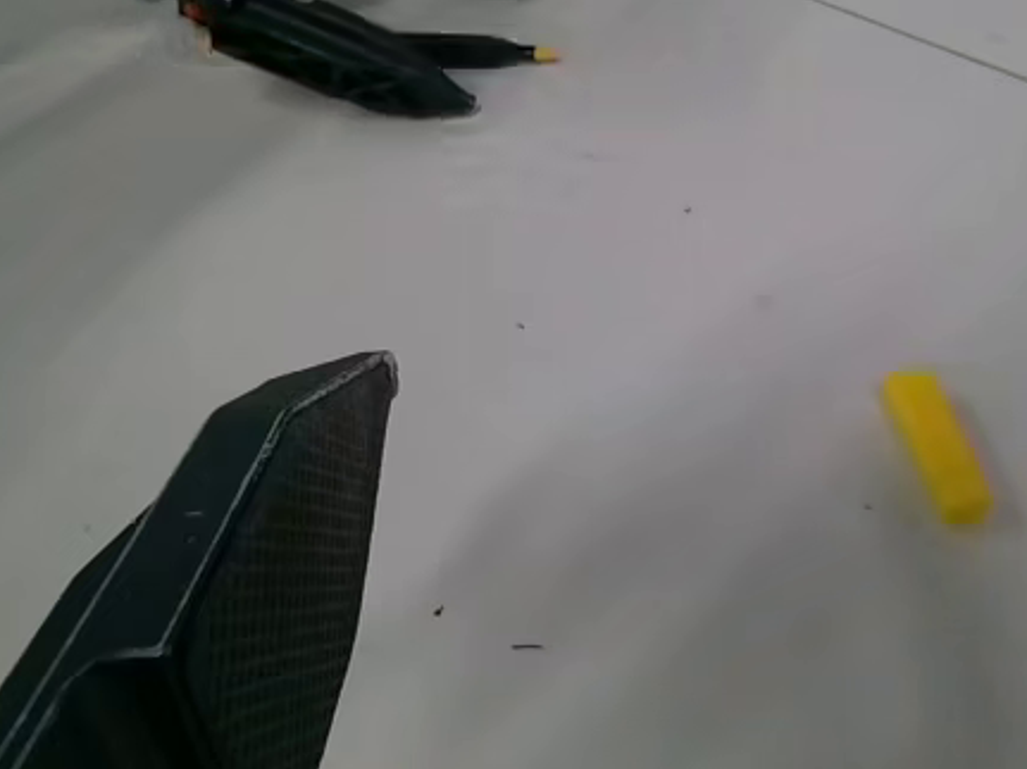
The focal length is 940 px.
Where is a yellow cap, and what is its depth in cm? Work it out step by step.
Location: (918, 405)
Edge pixels: (900, 372), (978, 522)
Size in pixels = √((978 − 900)² + (522 − 372)²) = 169 px
True size ≈ 3.5 cm
Distance from the camera = focal length × true size / size in pixels = 940 × 3.5 / 169 = 19.5 cm
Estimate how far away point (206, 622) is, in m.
0.061
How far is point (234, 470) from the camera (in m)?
0.071
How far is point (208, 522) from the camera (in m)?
0.066
